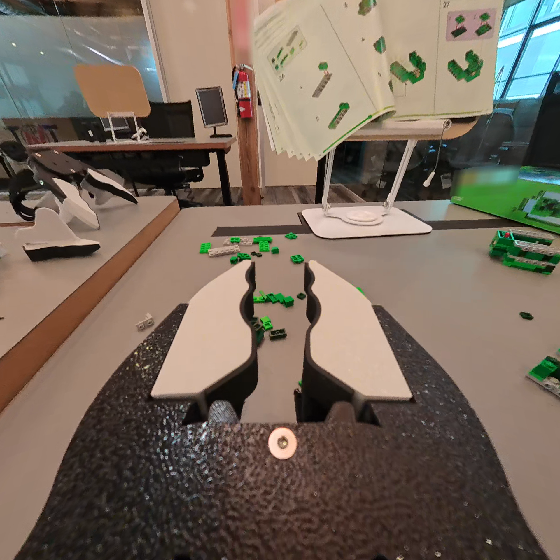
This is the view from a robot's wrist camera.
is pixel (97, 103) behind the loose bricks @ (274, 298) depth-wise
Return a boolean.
True
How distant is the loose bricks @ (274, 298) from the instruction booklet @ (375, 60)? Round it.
0.34 metres.
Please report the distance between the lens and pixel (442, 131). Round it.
0.38 metres.
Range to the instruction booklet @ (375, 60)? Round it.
0.31 metres.
